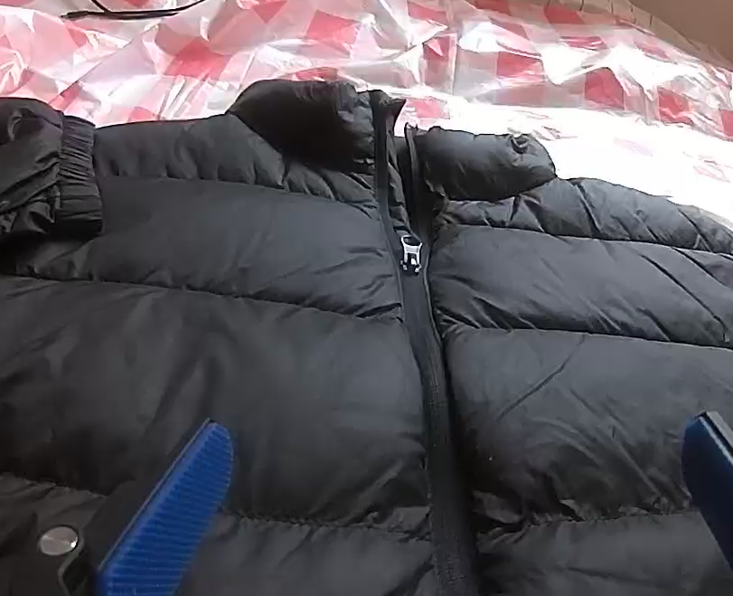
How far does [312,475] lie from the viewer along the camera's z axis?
16.8 centimetres

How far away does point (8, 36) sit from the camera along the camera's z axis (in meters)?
0.38

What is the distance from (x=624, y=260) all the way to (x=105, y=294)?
0.875ft

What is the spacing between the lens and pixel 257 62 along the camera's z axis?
49.8 centimetres

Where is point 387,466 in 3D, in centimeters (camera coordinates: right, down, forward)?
(0.6, 5.5, 17.7)

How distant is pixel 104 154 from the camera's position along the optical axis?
297 mm

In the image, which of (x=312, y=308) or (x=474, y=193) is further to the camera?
(x=474, y=193)

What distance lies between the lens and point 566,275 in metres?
0.27

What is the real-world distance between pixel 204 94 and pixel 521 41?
0.39 m

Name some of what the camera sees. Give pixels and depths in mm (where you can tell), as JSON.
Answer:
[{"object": "black cable", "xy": [161, 14]}, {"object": "black puffer jacket", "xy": [291, 367], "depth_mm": 193}, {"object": "pink-and-white checked plastic sheet", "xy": [634, 97], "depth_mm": 585}]

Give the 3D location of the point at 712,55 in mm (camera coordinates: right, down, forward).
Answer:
(657, -472, 854)

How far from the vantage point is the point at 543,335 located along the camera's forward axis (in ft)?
0.78

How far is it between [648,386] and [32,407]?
0.24 m

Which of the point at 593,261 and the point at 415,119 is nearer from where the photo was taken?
the point at 593,261

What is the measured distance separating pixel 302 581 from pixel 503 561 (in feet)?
0.21

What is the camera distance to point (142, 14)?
508mm

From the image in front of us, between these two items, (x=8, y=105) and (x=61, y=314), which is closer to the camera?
(x=61, y=314)

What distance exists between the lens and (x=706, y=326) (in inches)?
10.45
